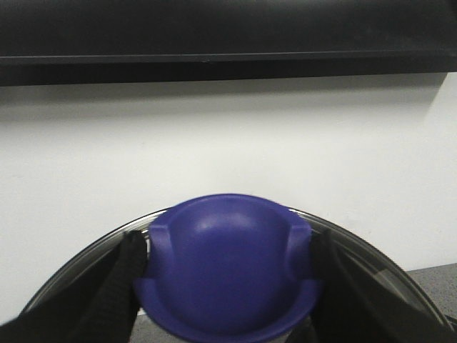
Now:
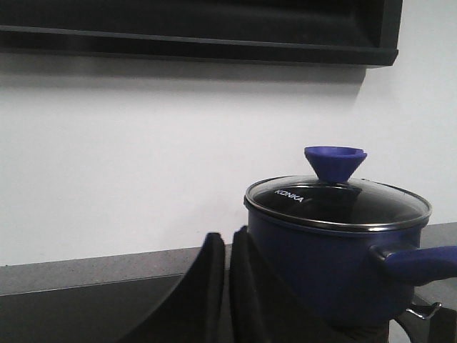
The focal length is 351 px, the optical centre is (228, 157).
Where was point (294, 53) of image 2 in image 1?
[352, 65]
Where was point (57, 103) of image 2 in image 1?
[3, 145]
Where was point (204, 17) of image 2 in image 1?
[212, 12]
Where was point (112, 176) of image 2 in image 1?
[92, 231]
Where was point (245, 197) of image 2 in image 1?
out of view
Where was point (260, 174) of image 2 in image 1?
hidden
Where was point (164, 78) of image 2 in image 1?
[155, 98]
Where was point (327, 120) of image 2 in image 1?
[385, 141]
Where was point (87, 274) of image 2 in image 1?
out of view
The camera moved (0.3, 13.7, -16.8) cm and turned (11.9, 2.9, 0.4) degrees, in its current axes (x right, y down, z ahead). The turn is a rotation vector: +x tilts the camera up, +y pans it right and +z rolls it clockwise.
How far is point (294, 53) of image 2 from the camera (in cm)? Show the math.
Match in image 1: (352, 65)
Lens distortion: small
Corrected for the turn = (352, 65) rotated by (-11.9, -2.9, -0.4) degrees = (328, 140)
Disparity in y = 140 - 53 = 87 px
Pixels from centre = 140 - 157 = -17 px
Depth = (focal length * move down - pixels from centre * move ahead) / disparity = (351 * 13.7 - (-17) * (-16.8)) / 87 = (4808.7 - 285.6) / 87 = 4523.1 / 87 = 52.0 cm
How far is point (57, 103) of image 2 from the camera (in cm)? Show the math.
Match in image 1: (3, 145)
Lens distortion: small
Corrected for the turn = (3, 145) rotated by (-11.9, -2.9, -0.4) degrees = (-27, 221)
Disparity in y = 221 - 103 = 118 px
Pixels from centre = 221 - 157 = 64 px
Depth = (focal length * move down - pixels from centre * move ahead) / disparity = (351 * 13.7 - 64 * (-16.8)) / 118 = (4808.7 - (-1075.2)) / 118 = 5883.9 / 118 = 49.9 cm
